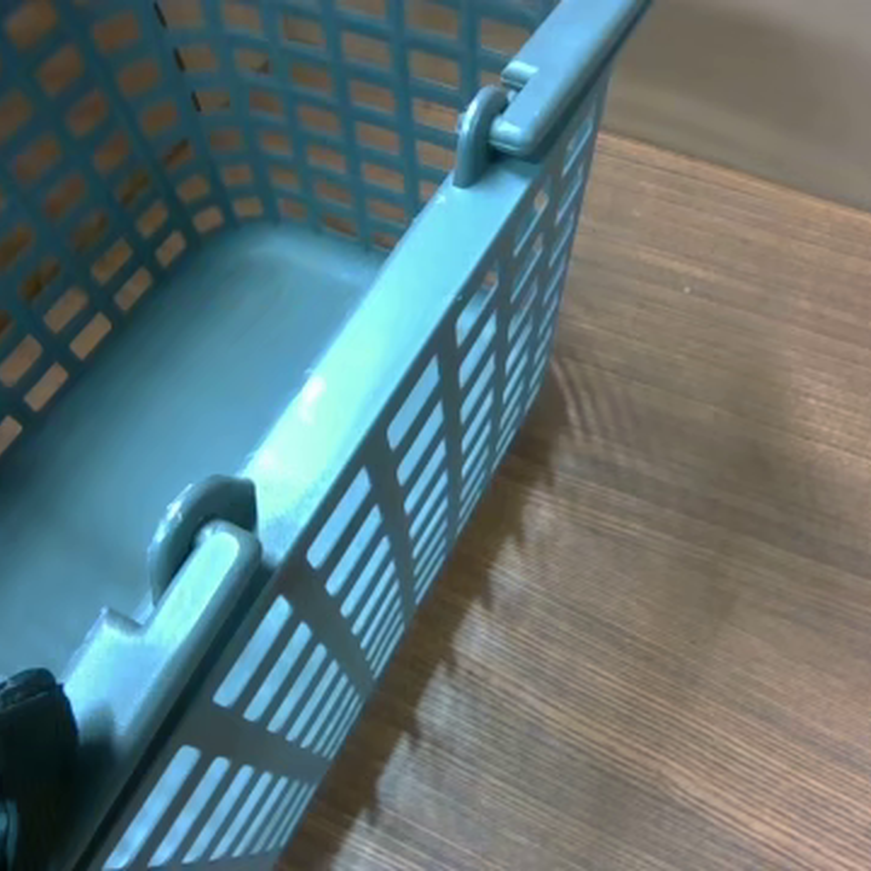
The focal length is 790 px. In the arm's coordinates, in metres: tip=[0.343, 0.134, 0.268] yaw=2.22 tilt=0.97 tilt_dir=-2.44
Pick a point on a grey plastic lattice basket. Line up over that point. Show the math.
Grey plastic lattice basket: pixel (112, 262)
Going straight down, the gripper lands at: (520, 830)
Gap right in the image ≈ -0.219 m
Gap up in the image ≈ 0.273 m
Image right, in the arm's axes = (cos(yaw), sin(yaw)) = (cos(2.22), sin(2.22)) = (-0.605, 0.797)
Image up, in the arm's axes = (-sin(yaw), cos(yaw)) = (-0.797, -0.605)
Move = gap right · image right + gap up · image up = -0.219 · (-0.605, 0.797) + 0.273 · (-0.797, -0.605) = (-0.085, -0.340) m
Target = tip + move = (0.343, 0.134) + (-0.085, -0.340) = (0.258, -0.206) m
Length of the move = √((-0.085)² + (-0.340)²) = 0.350 m
Lined up already (within 0.02 m)? 0.350 ≥ 0.02, so no
